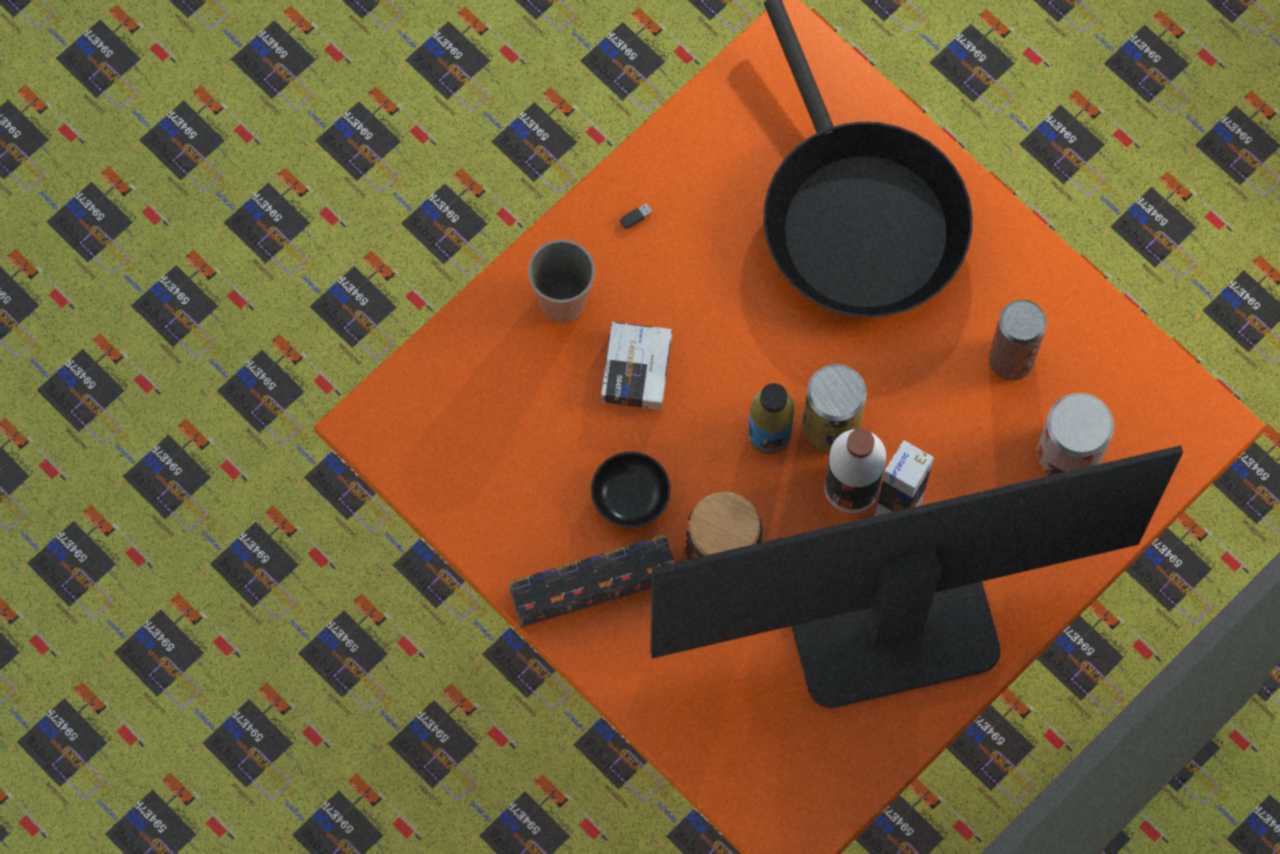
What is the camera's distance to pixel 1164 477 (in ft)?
12.479

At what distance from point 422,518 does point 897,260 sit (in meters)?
0.623

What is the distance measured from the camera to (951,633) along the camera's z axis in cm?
409.9

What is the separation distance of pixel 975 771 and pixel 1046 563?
930mm

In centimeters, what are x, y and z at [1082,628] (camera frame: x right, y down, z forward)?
(59.7, 27.2, 496.7)

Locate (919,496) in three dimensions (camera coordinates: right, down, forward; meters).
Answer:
(0.309, 0.077, 4.078)

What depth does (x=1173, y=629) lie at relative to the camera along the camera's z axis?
16.297ft

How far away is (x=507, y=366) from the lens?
13.793ft

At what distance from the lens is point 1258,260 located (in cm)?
513.0

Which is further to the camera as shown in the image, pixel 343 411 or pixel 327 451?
pixel 327 451

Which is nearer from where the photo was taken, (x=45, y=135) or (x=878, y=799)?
(x=878, y=799)

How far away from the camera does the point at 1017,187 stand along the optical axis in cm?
516.2

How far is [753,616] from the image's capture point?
12.929 ft

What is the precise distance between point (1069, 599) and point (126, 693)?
1.433 meters

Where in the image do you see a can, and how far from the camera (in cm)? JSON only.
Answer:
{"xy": [1075, 434], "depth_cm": 406.6}

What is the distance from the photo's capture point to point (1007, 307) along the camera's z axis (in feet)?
13.407

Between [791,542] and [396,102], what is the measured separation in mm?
1683

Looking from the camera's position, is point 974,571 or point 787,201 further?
point 787,201
